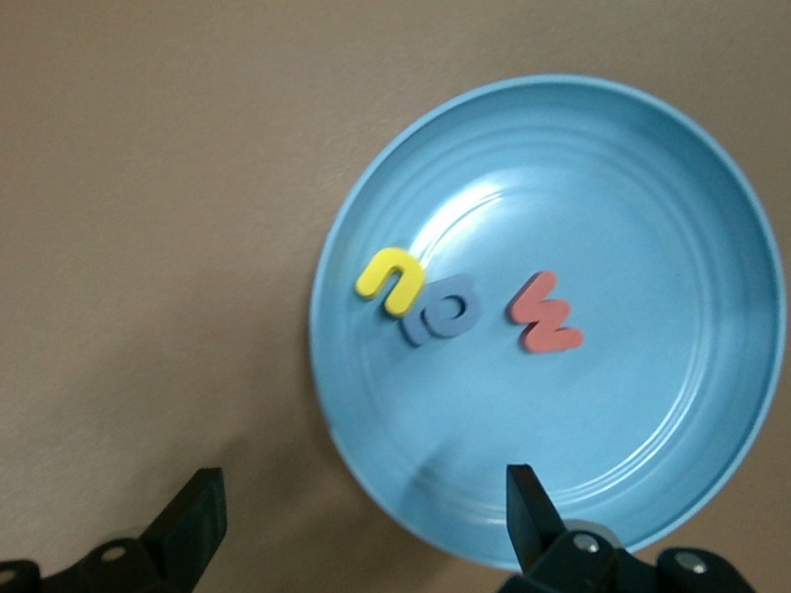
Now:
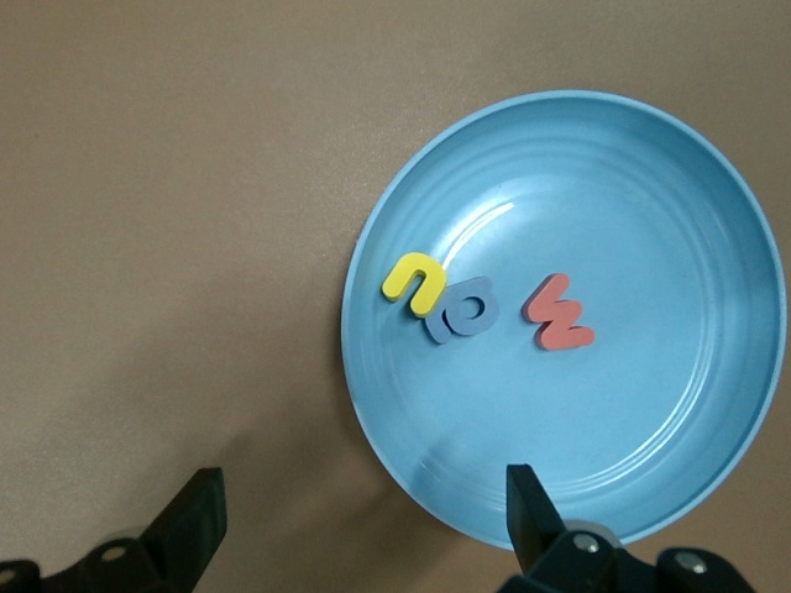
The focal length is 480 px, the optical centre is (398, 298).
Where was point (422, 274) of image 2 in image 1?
[399, 271]
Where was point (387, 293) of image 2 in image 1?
[361, 291]
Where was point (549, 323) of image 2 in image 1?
[535, 323]
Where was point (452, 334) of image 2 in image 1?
[432, 335]
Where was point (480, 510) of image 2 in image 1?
[460, 524]
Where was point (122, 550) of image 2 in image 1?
on the gripper
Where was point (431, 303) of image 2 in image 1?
[409, 301]
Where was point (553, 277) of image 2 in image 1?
[539, 275]
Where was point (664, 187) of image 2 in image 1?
[658, 180]
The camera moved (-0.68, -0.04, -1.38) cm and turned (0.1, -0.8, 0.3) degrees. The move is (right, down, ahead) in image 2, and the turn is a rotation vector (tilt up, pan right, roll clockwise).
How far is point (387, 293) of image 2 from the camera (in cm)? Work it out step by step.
Match in image 1: (361, 291)
Lens distortion: small
Without the rotation = (361, 291) rotated by (-0.1, 0.8, -0.3) degrees = (368, 292)
Disparity in x = 368 - 387 = -19 px
Pixels from centre = 368 - 398 = -30 px
Depth = (focal length * move right - pixels from centre * move ahead) / disparity = (480 * (-0.68) - (-30) * (-1.38)) / (-19) = (-326.4 - 41.4) / (-19) = -367.8 / (-19) = 19.4 cm
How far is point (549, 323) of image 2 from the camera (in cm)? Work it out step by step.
Match in image 1: (535, 323)
Lens distortion: small
Without the rotation = (535, 323) rotated by (-0.1, 0.8, -0.3) degrees = (542, 323)
Disparity in x = 542 - 549 = -7 px, too small to triangulate
Depth ≈ 21.5 cm
